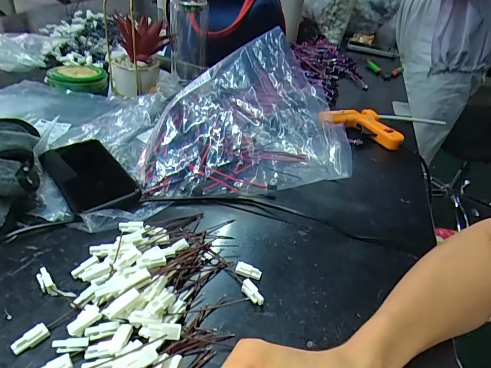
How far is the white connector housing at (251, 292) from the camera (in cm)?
32.2
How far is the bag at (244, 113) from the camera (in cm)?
45.4
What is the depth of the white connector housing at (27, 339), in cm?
27.2
